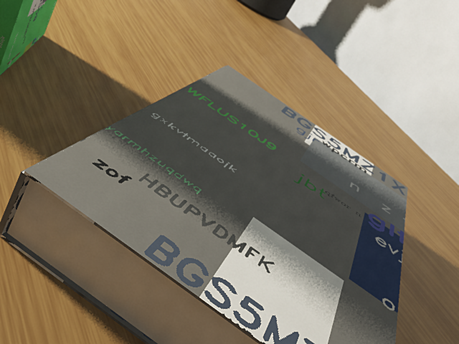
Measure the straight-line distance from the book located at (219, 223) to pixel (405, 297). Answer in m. 0.131 metres
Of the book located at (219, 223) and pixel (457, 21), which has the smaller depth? the book located at (219, 223)
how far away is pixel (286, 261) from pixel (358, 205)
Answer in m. 0.083 metres
